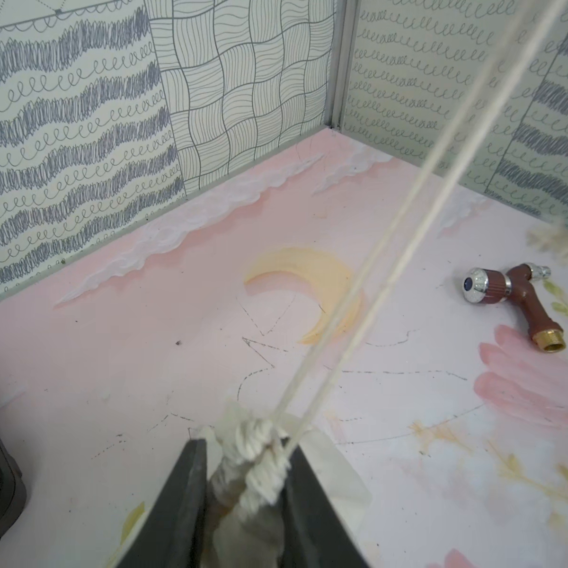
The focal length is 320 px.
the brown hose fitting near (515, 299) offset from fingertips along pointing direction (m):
0.256
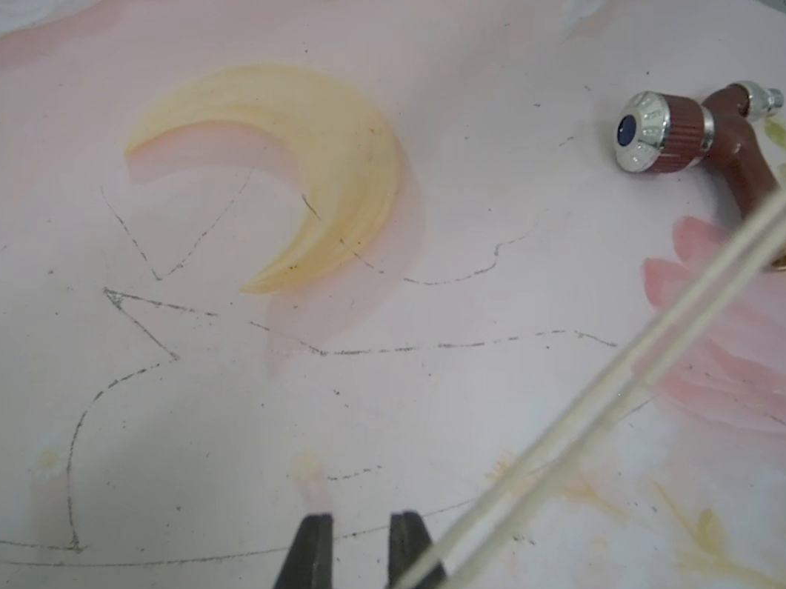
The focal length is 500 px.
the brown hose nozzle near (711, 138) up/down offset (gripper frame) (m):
0.025 up
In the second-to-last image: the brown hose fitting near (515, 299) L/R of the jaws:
right
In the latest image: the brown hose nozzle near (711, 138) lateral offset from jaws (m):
0.182 to the right
